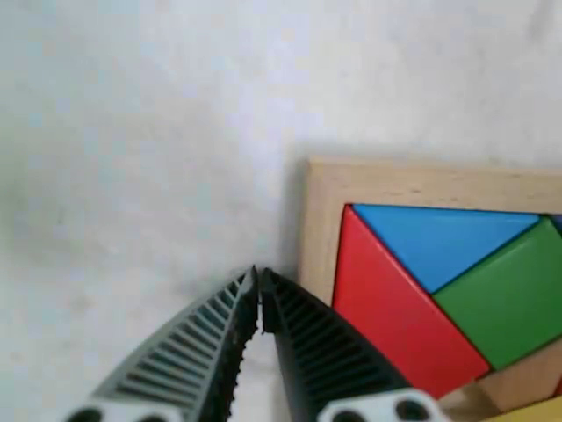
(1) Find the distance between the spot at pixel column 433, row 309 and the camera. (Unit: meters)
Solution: 0.107 m
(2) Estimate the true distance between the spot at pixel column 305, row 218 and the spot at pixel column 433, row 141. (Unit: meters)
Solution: 0.038 m
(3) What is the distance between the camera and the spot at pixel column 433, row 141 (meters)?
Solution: 0.101 m
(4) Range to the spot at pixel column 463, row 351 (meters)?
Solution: 0.111 m
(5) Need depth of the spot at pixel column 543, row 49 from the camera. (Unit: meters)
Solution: 0.093 m
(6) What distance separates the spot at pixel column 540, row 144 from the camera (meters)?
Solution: 0.101 m
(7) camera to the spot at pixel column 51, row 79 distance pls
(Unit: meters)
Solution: 0.094 m
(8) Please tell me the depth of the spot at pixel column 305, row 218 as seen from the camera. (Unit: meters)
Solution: 0.101 m
